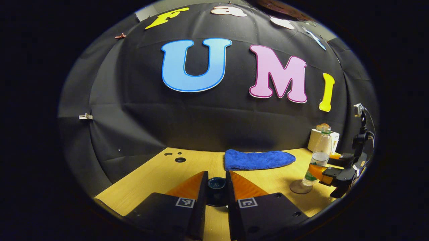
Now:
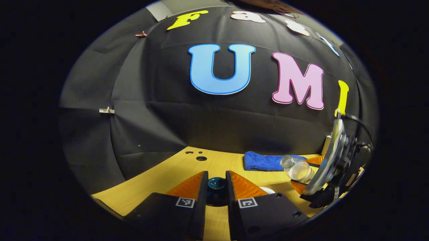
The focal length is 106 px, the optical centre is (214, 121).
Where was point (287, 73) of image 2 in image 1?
[265, 65]
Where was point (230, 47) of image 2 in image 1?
[205, 41]
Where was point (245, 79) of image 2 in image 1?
[219, 74]
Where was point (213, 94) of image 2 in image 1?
[186, 91]
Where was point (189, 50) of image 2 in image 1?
[162, 48]
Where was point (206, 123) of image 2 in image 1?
[182, 123]
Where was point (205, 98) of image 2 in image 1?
[178, 97]
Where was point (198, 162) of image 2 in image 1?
[177, 164]
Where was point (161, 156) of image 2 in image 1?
[142, 159]
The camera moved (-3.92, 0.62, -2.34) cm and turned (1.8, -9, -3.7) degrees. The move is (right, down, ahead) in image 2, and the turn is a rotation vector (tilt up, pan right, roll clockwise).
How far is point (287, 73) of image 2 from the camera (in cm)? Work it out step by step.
Match in image 1: (265, 65)
Lens distortion: too large to triangulate
Estimated depth ~ 37.7 cm
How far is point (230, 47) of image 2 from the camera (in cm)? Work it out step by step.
Match in image 1: (205, 41)
Lens distortion: too large to triangulate
Estimated depth ~ 39.5 cm
